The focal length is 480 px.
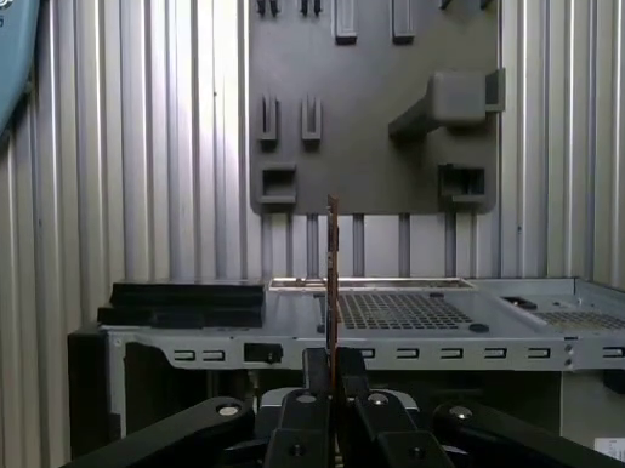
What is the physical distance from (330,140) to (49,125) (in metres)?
0.241

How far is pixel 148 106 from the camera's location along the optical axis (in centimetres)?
40.0

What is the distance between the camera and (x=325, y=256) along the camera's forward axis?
41.3 centimetres

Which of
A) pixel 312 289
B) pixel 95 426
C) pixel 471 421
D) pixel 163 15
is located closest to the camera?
pixel 471 421

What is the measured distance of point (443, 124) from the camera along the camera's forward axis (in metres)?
0.271

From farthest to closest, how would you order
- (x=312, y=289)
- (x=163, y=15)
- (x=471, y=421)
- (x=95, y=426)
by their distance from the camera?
(x=163, y=15) → (x=312, y=289) → (x=95, y=426) → (x=471, y=421)

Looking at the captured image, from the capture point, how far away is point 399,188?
0.406 m

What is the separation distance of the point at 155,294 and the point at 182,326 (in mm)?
31

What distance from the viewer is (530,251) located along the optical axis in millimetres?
418

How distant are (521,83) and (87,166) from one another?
1.233ft

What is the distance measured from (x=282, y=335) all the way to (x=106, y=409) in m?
0.100

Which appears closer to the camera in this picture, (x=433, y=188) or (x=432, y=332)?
(x=432, y=332)

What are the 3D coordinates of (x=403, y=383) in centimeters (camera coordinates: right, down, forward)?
(4.9, 8.1, 26.3)

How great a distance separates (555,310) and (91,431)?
1.034 feet

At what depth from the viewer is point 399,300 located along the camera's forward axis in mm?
331

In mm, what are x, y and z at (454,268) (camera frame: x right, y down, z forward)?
(121, 29, 417)

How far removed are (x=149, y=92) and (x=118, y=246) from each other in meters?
0.135

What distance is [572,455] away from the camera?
96 millimetres

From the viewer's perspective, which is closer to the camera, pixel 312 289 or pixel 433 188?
pixel 312 289

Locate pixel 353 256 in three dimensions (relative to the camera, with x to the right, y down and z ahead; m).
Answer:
(0.035, 0.019, 0.414)

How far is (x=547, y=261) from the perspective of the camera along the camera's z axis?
0.418 metres

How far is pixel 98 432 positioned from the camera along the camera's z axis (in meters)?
0.247

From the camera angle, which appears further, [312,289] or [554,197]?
[554,197]
